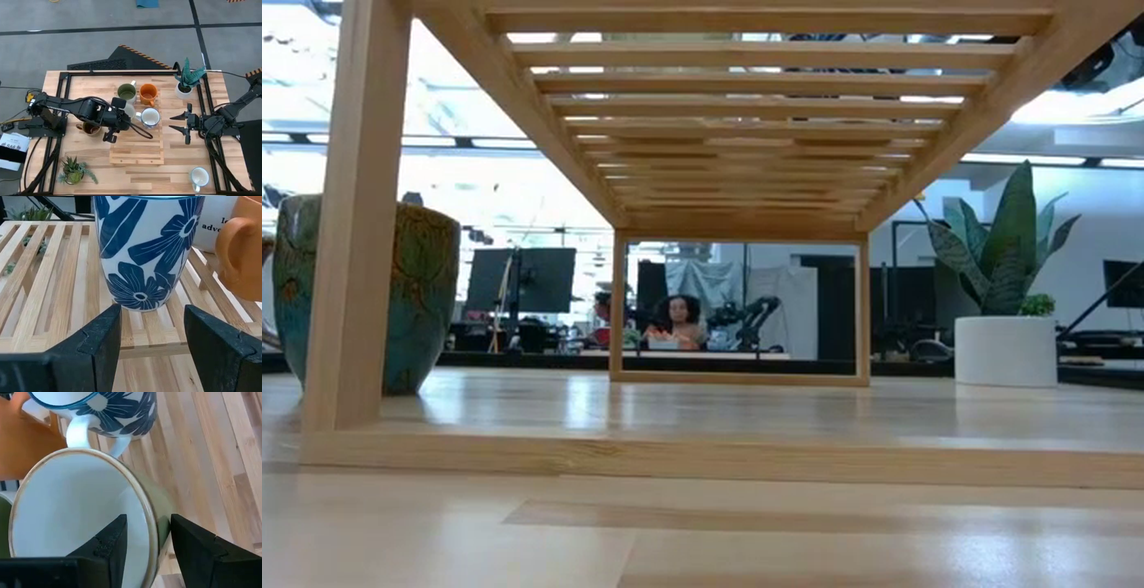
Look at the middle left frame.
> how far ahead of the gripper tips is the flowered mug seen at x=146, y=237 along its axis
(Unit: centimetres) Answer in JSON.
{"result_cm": 4.7}
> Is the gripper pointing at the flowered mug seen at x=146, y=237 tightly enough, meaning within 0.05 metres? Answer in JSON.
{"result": true}
